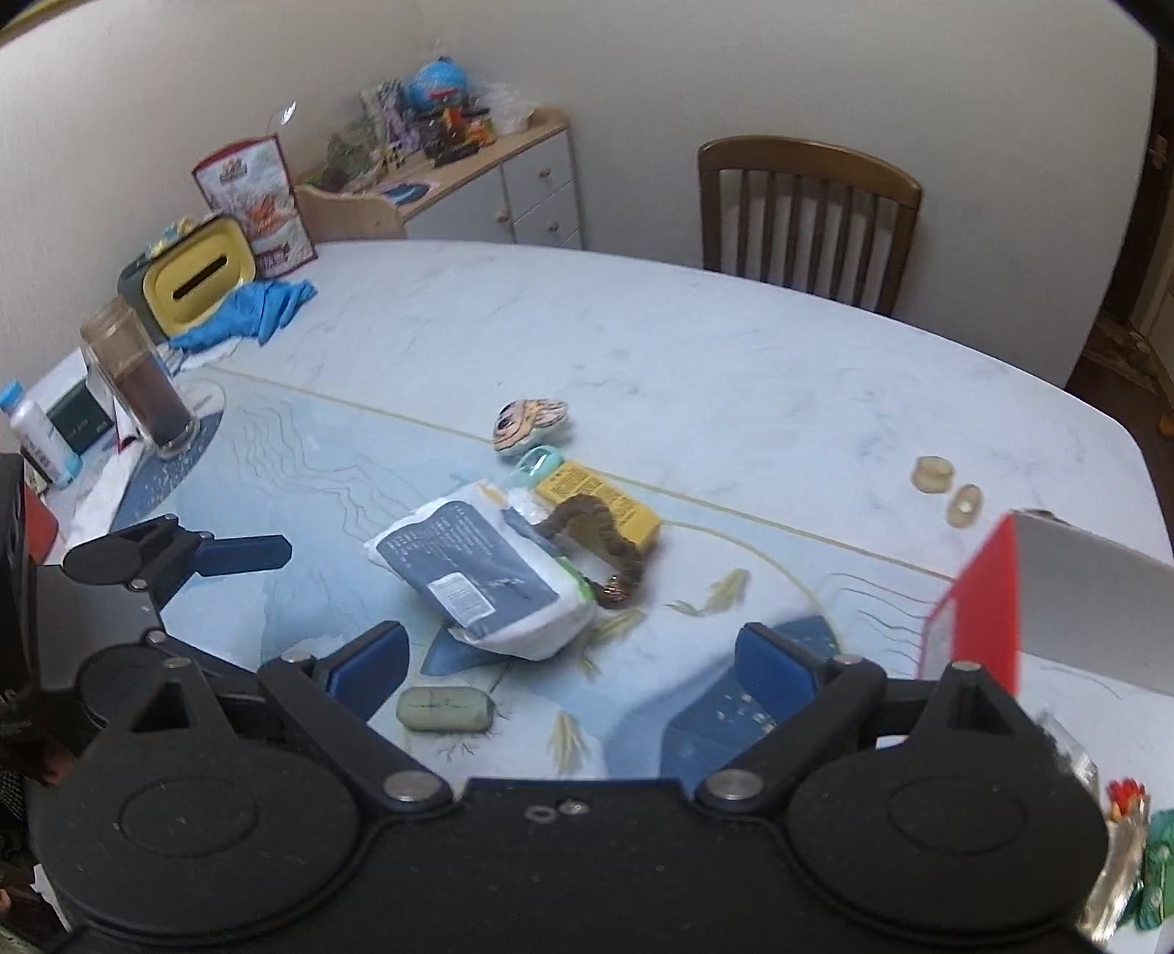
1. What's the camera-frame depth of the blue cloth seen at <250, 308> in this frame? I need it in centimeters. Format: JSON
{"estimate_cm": 58.7}
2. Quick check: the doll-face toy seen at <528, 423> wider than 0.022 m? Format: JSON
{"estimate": true}
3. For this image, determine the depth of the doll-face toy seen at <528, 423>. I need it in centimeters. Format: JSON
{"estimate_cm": 38.3}
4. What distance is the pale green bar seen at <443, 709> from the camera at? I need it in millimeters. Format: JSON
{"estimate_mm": 270}
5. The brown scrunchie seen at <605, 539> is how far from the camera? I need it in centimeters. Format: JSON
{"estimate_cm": 29.3}
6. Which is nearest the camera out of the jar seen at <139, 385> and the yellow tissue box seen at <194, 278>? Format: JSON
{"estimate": "jar"}
